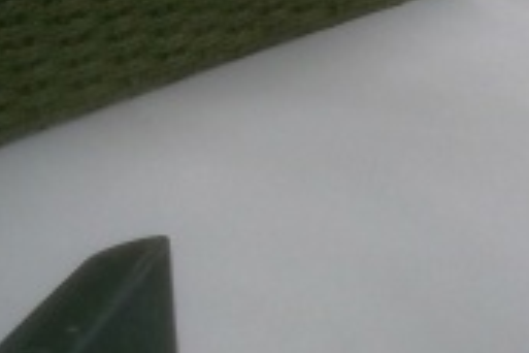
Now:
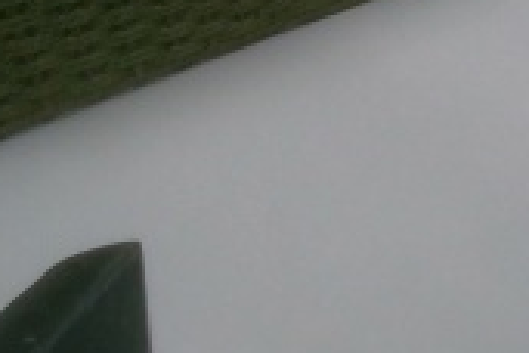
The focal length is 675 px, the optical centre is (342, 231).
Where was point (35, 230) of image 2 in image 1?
[30, 238]
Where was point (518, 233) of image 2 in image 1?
[504, 250]
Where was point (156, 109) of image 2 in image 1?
[151, 119]
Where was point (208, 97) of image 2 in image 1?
[203, 108]
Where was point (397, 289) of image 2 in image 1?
[385, 303]
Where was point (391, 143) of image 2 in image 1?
[382, 158]
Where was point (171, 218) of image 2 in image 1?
[165, 228]
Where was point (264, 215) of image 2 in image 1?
[256, 227]
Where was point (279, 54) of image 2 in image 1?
[274, 66]
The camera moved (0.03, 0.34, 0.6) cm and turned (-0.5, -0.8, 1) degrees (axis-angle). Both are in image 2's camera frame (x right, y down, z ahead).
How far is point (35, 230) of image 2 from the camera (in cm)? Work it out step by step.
In image 1: (30, 238)
Lens distortion: small
Without the rotation = (30, 238) rotated by (0.5, 0.8, -1) degrees = (42, 237)
Parallax in x = 42 - 35 = 7 px, too small to triangulate
Depth ≈ 29.7 cm
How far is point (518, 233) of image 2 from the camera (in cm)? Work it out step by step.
In image 1: (504, 250)
Lens distortion: small
Without the rotation = (504, 250) rotated by (0.5, 0.8, -1) degrees = (514, 241)
Parallax in y = 241 - 233 = 8 px, too small to triangulate
Depth ≈ 27.8 cm
